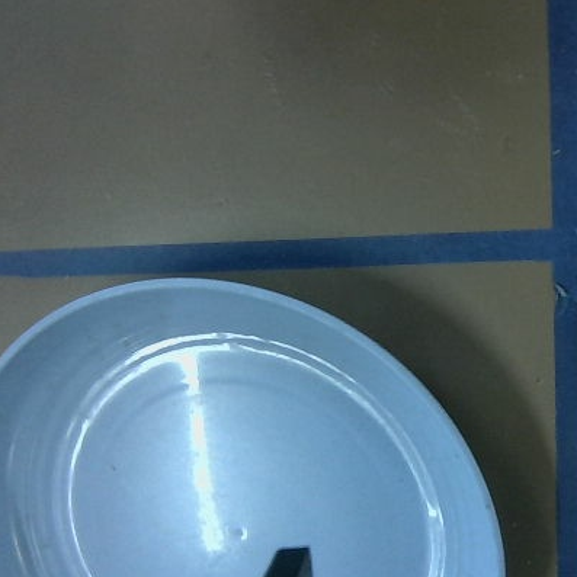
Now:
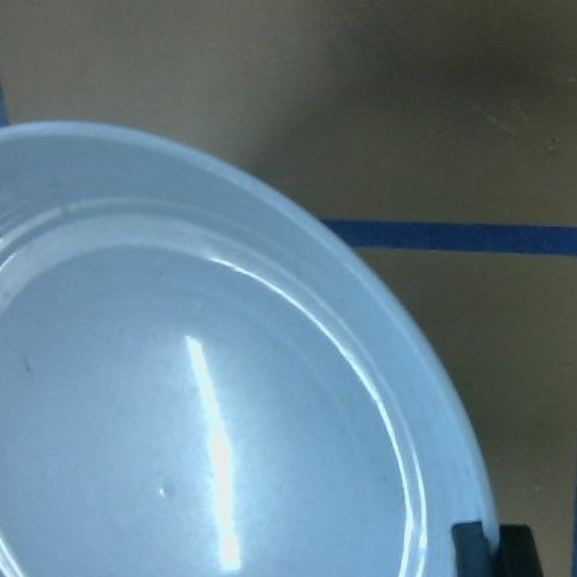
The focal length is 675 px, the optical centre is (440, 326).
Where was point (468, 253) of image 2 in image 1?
[425, 266]
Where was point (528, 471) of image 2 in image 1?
[504, 504]
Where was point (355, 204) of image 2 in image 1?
[301, 221]
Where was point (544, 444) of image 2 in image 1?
[519, 471]
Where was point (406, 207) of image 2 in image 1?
[356, 221]
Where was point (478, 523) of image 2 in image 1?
on the gripper
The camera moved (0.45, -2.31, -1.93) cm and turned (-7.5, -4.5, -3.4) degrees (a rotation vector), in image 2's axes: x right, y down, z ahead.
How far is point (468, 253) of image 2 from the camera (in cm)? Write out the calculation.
Same point in image 1: (425, 266)
Lens distortion: small
With the camera's turn undone = (425, 266) rotated by (7.5, 4.5, 3.4) degrees = (485, 176)
Shift in y = 176 - 253 = -77 px
Pixels from centre = 176 - 326 = -150 px
Depth = (focal length * move down - pixels from centre * move ahead) / shift = (675 * (-2.31) - (-150) * (-1.93)) / (-77) = (-1559.25 - 289.5) / (-77) = -1848.75 / (-77) = 24.0 cm
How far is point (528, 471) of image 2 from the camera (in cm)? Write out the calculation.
Same point in image 1: (504, 504)
Lens distortion: small
With the camera's turn undone = (504, 504) rotated by (7.5, 4.5, 3.4) degrees = (548, 418)
Shift in y = 418 - 471 = -53 px
Pixels from centre = 418 - 326 = 92 px
Depth = (focal length * move down - pixels from centre * move ahead) / shift = (675 * (-2.31) - 92 * (-1.93)) / (-53) = (-1559.25 - (-177.56)) / (-53) = -1381.69 / (-53) = 26.1 cm
